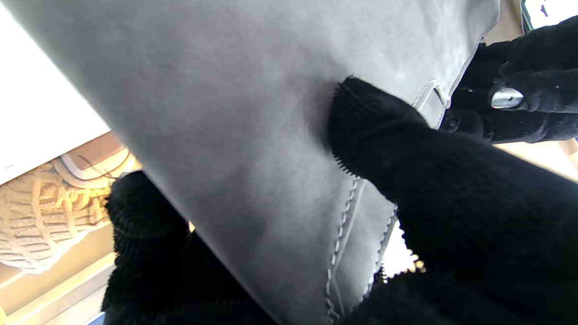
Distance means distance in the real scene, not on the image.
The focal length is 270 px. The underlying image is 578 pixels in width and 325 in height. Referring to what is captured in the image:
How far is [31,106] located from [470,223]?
0.356m

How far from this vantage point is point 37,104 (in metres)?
0.252

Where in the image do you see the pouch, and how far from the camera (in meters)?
(241, 93), 0.080 meters

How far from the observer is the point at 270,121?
86 mm

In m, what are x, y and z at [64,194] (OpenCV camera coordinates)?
(-0.371, 0.053, 0.423)

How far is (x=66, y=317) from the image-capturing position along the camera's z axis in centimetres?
39.5

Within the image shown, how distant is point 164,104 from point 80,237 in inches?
18.87

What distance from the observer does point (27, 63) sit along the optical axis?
193 mm

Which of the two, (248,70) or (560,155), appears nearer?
(248,70)

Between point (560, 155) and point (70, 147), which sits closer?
point (70, 147)

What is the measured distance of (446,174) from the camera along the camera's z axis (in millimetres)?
62

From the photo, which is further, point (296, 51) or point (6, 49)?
point (6, 49)

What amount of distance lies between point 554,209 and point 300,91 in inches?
2.72

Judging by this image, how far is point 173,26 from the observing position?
0.224ft

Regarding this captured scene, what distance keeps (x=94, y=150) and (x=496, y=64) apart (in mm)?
555

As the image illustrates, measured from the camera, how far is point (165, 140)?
0.073m

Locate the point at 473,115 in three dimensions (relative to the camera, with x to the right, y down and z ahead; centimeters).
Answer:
(14.0, -3.6, 20.9)

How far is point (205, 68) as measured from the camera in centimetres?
7.4
